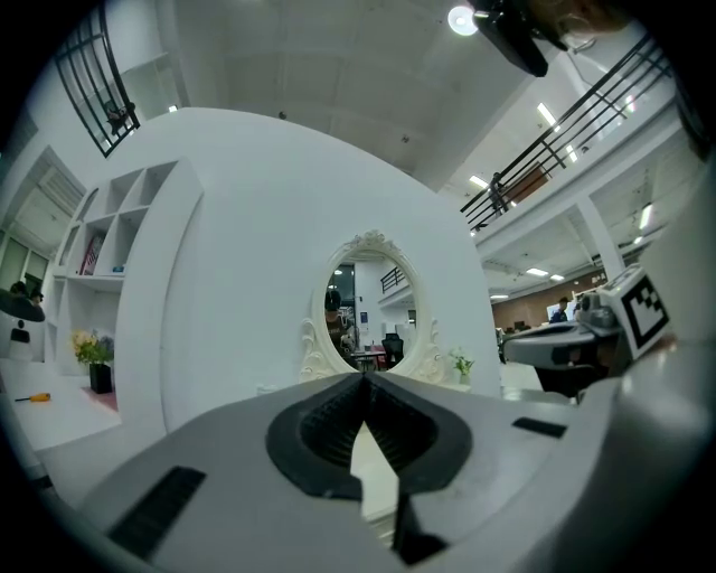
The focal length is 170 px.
**Question:** How far is it from the surface at 235,360 over to the surface at 273,385? Answer in cm. Round it.
**Answer:** From the surface at 235,360 to the surface at 273,385 it is 18cm.

**Question:** Distance between the surface at 449,299 and the surface at 406,346 please
Answer in cm. Round it.
**Answer:** From the surface at 449,299 to the surface at 406,346 it is 38cm.

**Question:** How far into the scene is the surface at 364,251, counting from the camera? Answer in cm. Round it.
**Answer:** Measured from the camera, the surface at 364,251 is 81cm away.

